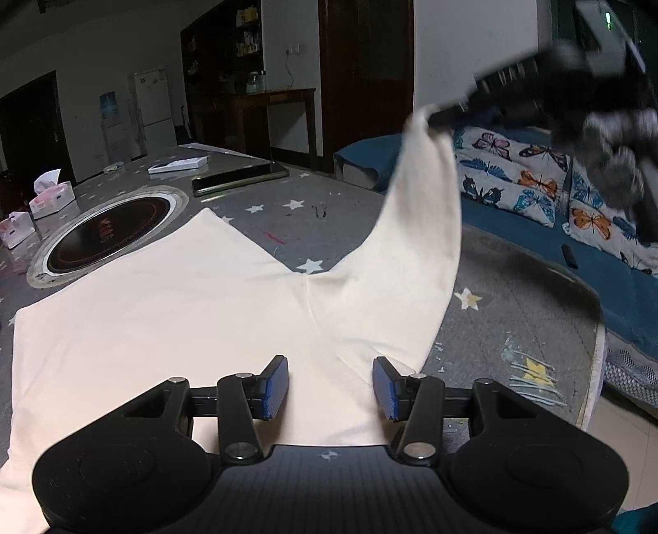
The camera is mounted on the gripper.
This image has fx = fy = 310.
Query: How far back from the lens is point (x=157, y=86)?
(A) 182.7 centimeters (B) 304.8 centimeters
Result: (B)
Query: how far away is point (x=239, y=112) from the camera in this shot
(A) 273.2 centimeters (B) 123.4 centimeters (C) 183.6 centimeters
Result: (C)
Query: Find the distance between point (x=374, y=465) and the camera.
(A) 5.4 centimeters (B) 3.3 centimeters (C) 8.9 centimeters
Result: (A)
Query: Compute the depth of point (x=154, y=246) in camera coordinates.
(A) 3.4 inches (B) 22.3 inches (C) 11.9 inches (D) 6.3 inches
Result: (C)
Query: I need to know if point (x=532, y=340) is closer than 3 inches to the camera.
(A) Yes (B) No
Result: (B)
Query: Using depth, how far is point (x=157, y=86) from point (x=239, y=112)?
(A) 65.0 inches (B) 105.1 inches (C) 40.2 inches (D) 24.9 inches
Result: (B)
